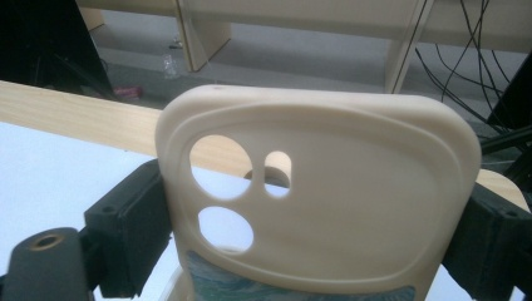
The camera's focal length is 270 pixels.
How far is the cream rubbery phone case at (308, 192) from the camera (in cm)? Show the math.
Actual span ~ 8.2 cm
Edge pixels: (167, 192), (468, 194)
Apparent span = sqrt((468 - 167)**2 + (194 - 192)**2) = 301 px
Distance from the camera = focal length * actual span / apparent span = 270 * 8.2 / 301 = 7.4 cm
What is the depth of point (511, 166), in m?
1.035
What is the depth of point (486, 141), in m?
1.017
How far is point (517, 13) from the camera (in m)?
1.070
